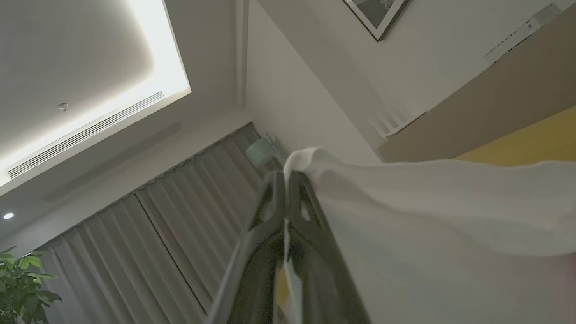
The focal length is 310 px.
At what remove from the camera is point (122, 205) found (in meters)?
3.359

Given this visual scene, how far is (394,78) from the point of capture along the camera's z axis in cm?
178.3

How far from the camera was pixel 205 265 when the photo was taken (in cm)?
332.2

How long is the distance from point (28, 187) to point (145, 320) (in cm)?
166.6

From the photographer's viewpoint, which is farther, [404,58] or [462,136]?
[404,58]

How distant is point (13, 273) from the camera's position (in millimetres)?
2315

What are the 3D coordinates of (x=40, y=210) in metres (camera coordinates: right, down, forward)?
(-2.516, 0.497, 3.075)

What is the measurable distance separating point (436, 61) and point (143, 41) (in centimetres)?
198.0

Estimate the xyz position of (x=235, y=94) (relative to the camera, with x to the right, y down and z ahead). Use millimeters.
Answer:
(-595, -771, 3513)

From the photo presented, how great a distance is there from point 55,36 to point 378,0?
189.3 centimetres

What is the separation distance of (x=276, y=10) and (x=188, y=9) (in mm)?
621

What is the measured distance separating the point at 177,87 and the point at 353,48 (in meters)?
1.702

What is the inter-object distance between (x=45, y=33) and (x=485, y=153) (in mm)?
2322

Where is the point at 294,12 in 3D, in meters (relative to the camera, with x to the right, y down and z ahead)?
(0.041, -0.994, 2.045)

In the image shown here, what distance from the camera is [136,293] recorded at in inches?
123.32

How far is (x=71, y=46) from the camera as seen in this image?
6.380ft

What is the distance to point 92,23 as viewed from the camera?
1894mm

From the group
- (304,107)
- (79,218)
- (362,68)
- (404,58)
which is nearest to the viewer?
(404,58)

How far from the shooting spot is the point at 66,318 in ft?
9.728

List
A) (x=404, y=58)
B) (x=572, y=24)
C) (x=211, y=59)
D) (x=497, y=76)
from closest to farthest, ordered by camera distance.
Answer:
1. (x=572, y=24)
2. (x=497, y=76)
3. (x=404, y=58)
4. (x=211, y=59)

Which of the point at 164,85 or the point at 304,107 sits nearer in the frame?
the point at 304,107

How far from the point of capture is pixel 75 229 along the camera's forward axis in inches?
126.50

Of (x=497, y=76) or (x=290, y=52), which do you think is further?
(x=290, y=52)
